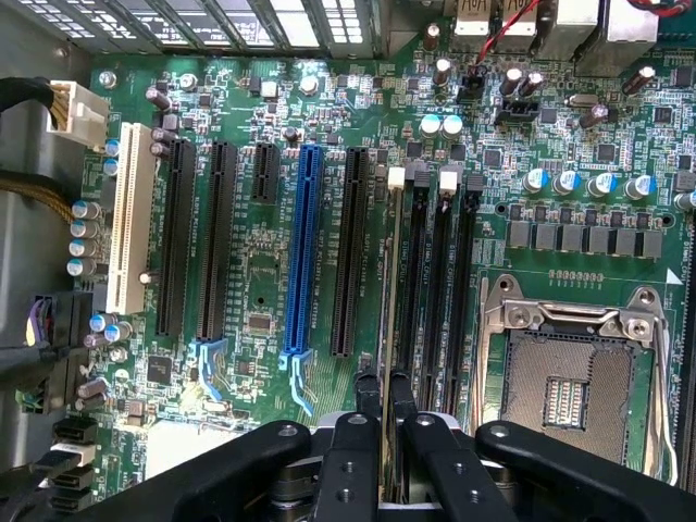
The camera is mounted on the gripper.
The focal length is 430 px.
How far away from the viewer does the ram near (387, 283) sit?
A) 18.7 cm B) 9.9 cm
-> A
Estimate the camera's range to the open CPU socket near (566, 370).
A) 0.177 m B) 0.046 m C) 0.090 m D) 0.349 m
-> A
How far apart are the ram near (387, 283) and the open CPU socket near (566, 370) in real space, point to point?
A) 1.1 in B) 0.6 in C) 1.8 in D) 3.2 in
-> D
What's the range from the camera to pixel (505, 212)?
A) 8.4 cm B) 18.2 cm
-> B
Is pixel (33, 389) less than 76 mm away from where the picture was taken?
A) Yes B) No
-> B
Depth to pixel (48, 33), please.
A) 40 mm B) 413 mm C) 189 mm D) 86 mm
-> C
